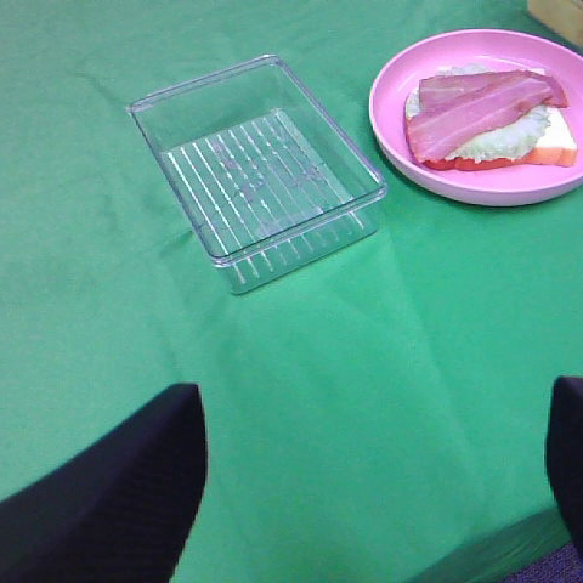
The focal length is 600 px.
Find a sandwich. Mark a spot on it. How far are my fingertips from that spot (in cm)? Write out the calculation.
Where the fingertips would meet: at (374, 422), depth ≈ 12.1 cm
Sandwich: at (475, 118), depth ≈ 49.0 cm
Forward = object depth − fingertip depth = 49.0 − 12.1 = 36.9 cm
Right of the fingertips ≈ 8.3 cm
Down from the fingertips ≈ -15.1 cm
Distance = √(forward² + right² + down²) = √(36.9² + 8.3² + (-15.1)²) = 40.7 cm
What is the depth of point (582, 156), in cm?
49.5
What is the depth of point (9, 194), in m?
0.491
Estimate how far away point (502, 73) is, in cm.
53.0
